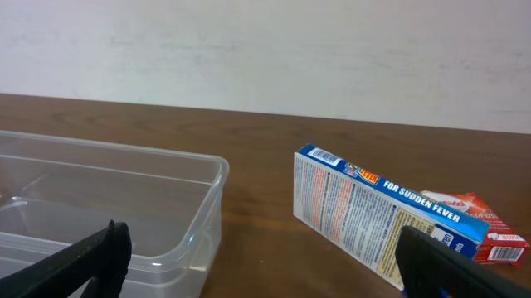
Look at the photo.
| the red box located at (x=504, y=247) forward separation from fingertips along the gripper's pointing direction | 14 centimeters |
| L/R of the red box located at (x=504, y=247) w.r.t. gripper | Right |
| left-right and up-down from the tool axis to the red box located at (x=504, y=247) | Right: 25 centimeters, then down: 14 centimeters |
